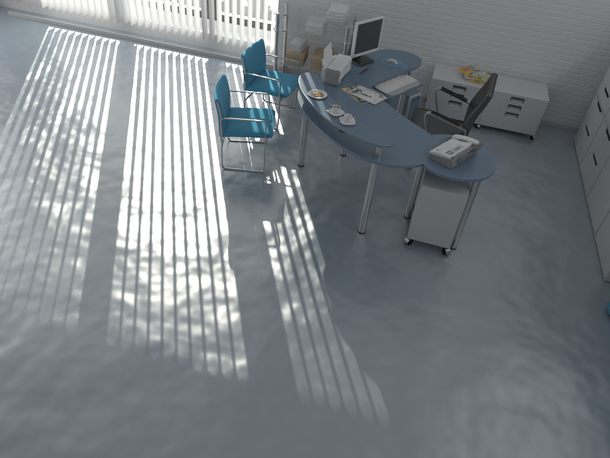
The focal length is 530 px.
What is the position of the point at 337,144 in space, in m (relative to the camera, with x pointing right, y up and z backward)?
(0.25, 0.64, -4.04)

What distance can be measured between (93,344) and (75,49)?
463cm

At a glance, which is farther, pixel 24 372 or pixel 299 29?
pixel 299 29

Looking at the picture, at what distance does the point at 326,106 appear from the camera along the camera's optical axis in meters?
4.16

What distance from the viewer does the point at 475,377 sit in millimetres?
3451

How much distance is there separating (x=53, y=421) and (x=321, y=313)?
5.85ft

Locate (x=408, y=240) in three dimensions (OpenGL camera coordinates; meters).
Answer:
(0.85, -0.09, -4.33)

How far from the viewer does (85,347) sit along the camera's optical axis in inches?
133

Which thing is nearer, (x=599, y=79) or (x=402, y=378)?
(x=402, y=378)

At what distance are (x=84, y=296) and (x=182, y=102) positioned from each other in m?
2.84

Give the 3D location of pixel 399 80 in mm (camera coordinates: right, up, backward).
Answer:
(904, 1423, -5058)

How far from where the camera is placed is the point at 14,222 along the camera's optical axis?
4169 mm

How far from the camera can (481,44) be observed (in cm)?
581

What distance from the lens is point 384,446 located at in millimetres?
3040

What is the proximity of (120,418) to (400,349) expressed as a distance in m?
1.81

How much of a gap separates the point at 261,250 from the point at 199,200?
0.82m

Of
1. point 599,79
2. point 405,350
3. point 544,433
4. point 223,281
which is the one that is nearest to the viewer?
point 544,433

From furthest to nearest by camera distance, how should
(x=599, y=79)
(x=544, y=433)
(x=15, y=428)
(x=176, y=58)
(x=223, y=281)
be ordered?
(x=176, y=58), (x=599, y=79), (x=223, y=281), (x=544, y=433), (x=15, y=428)

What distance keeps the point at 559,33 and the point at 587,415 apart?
4013mm

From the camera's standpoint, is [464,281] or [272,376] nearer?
[272,376]

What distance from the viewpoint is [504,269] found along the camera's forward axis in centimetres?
425

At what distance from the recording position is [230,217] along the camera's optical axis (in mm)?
4439

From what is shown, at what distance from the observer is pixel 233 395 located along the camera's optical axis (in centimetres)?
321
